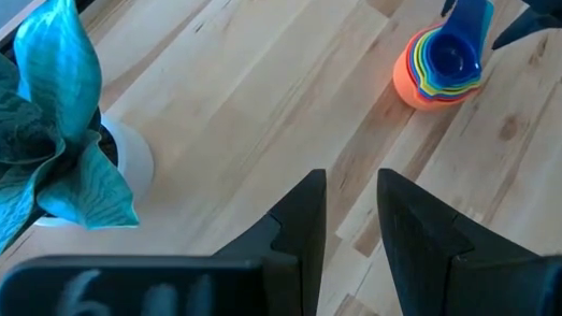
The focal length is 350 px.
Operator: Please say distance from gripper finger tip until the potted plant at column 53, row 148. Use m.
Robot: Approx. 0.203 m
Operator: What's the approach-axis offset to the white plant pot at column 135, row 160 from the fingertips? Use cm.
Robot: Approx. 18.6 cm
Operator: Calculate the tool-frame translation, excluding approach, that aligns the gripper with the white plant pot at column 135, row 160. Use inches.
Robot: Left: 7.1 in, down: 3.2 in
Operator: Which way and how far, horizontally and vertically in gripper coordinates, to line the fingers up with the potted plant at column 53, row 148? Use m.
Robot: Left: 0.177 m, down: 0.030 m
